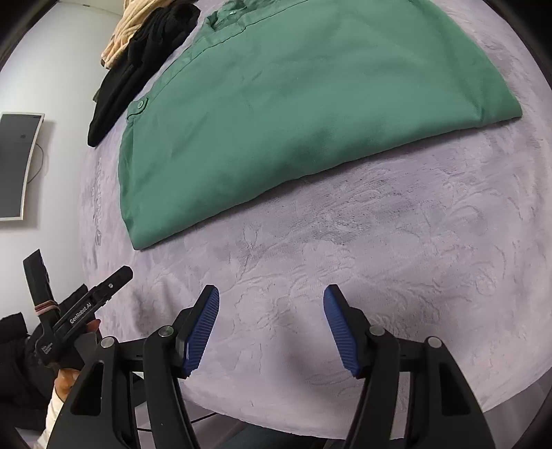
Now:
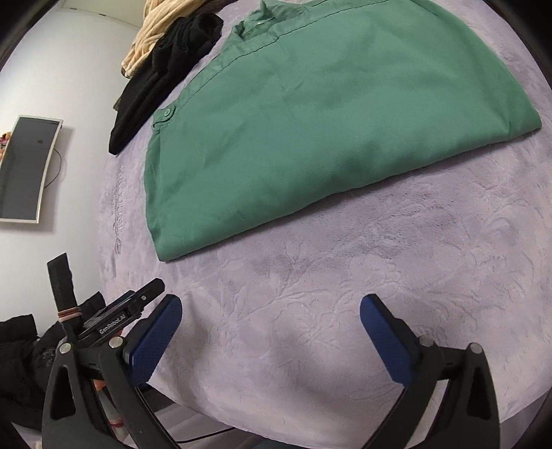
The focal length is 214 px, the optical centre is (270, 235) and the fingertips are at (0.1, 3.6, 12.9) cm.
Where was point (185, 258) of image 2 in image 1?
[156, 246]
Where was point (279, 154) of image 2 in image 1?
[234, 144]
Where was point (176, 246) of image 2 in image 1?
[147, 234]
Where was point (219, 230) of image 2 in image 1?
[184, 218]
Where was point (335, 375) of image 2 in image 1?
[294, 359]
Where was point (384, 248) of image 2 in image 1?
[337, 234]
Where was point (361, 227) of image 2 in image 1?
[314, 213]
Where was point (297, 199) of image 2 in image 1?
[250, 187]
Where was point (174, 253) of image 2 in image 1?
[146, 242]
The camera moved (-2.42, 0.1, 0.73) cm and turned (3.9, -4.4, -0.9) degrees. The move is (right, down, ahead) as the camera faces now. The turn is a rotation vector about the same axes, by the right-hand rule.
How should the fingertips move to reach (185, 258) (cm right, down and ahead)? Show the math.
Same point in image 1: (156, 246)
Lens distortion: too large to triangulate
Depth ~ 27.5 cm
Right of the camera ~ -11.7 cm
Down from the camera ~ 3.1 cm
Offset = (right, down, depth) - fingertips = (-11.7, 3.1, 27.5) - (0.1, 3.6, 12.9) = (-11.8, -0.5, 14.6) cm
Between the fingers? no
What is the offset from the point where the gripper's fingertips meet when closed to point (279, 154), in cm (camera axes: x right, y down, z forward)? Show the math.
Same point in image 1: (234, 144)
Lens distortion: too large to triangulate
Depth ~ 17.0 cm
Right of the camera ~ 0.8 cm
Down from the camera ~ -6.8 cm
Offset = (right, down, depth) - fingertips = (0.8, -6.8, 17.0) - (0.1, 3.6, 12.9) = (0.7, -10.4, 4.1) cm
Between the fingers? no
